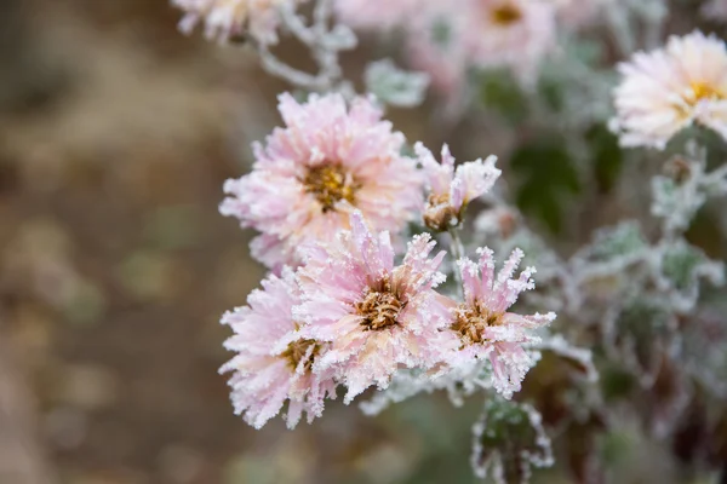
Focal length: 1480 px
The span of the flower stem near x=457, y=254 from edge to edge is 0.3 centimeters.
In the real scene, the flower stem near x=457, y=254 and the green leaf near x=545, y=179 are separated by 16.6 centimeters, point to point.
